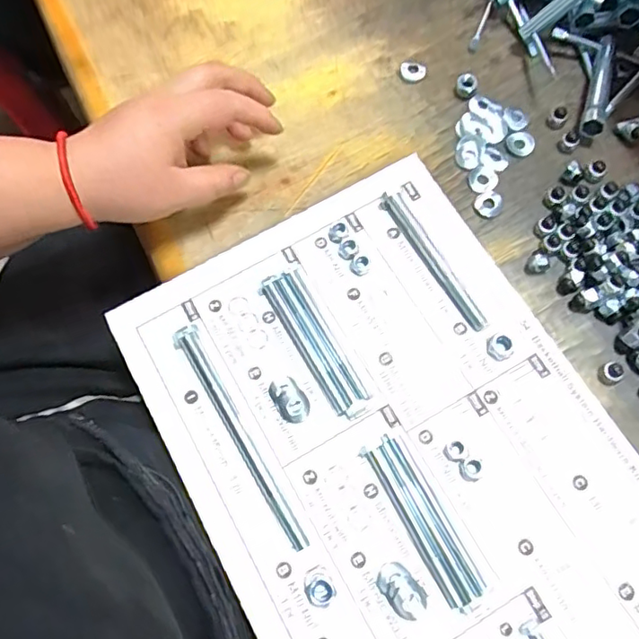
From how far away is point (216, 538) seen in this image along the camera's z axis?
334 mm

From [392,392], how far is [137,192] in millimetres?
200

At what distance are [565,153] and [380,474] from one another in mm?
266

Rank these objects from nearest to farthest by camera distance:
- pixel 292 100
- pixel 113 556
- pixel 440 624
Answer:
pixel 113 556
pixel 440 624
pixel 292 100

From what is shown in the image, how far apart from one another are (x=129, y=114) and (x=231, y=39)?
0.160 metres

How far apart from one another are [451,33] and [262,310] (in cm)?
27.5

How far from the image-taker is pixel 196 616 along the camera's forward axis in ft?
1.006

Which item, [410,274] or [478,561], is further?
[410,274]

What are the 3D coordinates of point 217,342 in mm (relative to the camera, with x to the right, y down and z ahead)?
(-66, 15, 371)

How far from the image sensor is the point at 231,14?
1.560ft

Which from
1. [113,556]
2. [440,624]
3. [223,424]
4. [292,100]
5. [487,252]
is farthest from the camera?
[292,100]

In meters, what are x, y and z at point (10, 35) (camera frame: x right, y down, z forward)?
(-0.475, -0.436, 0.877)

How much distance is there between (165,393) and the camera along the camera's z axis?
363 mm

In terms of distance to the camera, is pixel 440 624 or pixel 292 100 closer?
pixel 440 624

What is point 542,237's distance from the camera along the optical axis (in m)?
0.386

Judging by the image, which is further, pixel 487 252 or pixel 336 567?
pixel 487 252

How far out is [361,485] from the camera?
339 mm

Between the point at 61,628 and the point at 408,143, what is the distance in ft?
1.201

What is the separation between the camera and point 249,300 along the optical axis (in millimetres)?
380

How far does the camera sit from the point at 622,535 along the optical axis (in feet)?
1.061

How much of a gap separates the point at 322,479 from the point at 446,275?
0.155 meters

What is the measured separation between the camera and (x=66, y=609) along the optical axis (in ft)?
0.646

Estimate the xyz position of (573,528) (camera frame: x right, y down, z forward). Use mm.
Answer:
(145, 119, 327)
